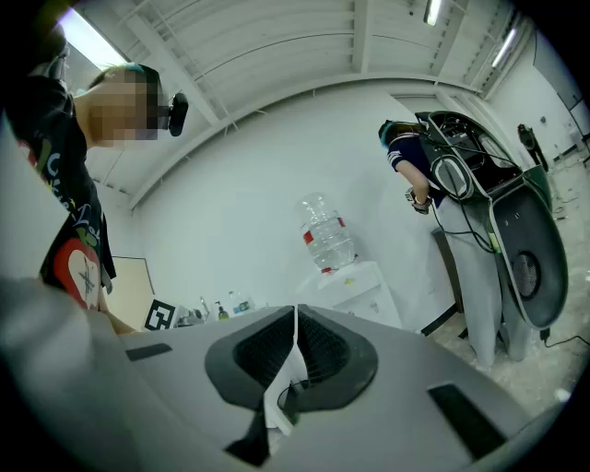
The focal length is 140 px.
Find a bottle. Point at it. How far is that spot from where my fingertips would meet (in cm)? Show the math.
Where the fingertips would meet: pixel (287, 300), depth ≈ 10.7 cm
Bottle: pixel (324, 231), depth ≈ 71.4 cm
Forward = object depth - fingertip depth = 71.4 - 10.7 = 60.7 cm
Right of the fingertips ≈ 15.7 cm
Down from the fingertips ≈ -6.8 cm
Straight-line distance = √(forward² + right² + down²) = √(60.7² + 15.7² + (-6.8)²) = 63.1 cm
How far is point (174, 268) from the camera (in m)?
1.166
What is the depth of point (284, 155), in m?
1.156
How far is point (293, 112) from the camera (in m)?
1.260
